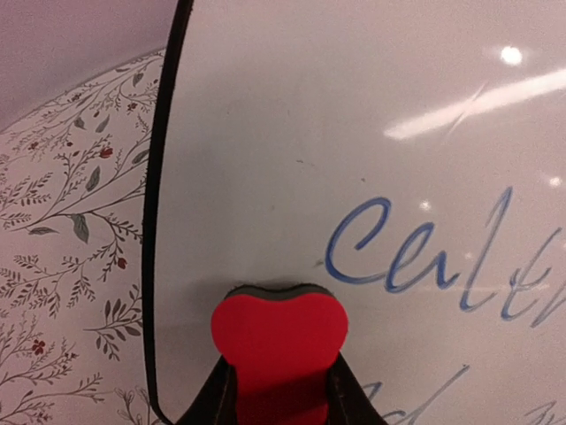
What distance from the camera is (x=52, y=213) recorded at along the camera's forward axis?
0.781 feet

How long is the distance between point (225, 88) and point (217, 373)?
0.280ft

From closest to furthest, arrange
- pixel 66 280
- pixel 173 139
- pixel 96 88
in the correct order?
1. pixel 173 139
2. pixel 66 280
3. pixel 96 88

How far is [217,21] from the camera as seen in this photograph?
0.082 m

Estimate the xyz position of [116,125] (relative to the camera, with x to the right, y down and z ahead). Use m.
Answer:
(-0.188, -0.095, 0.301)

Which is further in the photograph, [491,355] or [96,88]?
[96,88]

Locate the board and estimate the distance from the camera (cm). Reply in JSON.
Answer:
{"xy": [354, 133], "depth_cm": 8.3}

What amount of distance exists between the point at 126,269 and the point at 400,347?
0.205m

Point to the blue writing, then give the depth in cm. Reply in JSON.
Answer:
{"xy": [439, 269], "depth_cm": 8.7}

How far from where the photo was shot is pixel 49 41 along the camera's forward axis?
0.288 m

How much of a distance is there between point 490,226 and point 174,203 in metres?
0.106

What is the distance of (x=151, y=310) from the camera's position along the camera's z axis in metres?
0.117

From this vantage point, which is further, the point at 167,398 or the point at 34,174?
the point at 34,174

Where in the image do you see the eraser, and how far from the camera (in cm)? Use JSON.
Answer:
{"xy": [279, 340], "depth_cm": 7.7}

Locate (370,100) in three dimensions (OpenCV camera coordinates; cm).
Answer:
(2.6, -3.1, 8.0)

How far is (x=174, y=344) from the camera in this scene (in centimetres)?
11.9

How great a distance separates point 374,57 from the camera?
0.076 meters

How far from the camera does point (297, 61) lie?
8.1cm

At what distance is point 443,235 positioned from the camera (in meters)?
0.084

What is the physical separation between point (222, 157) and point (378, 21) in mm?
63
